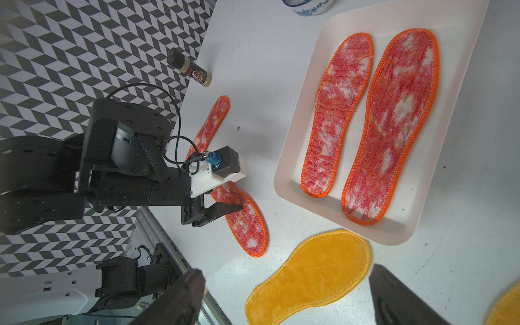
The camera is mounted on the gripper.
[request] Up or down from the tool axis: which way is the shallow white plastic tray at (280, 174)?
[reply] To aim directly at the shallow white plastic tray at (280, 174), the end effector must shift, in its own frame, down.
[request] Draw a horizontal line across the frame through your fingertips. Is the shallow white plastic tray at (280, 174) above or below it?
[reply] The shallow white plastic tray at (280, 174) appears above the fingertips in the frame.
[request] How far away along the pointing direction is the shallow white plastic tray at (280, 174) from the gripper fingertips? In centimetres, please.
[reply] The shallow white plastic tray at (280, 174) is 19.8 cm ahead.
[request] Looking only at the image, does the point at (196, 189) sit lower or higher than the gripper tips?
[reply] In the image, the point at (196, 189) appears higher than the gripper tips.
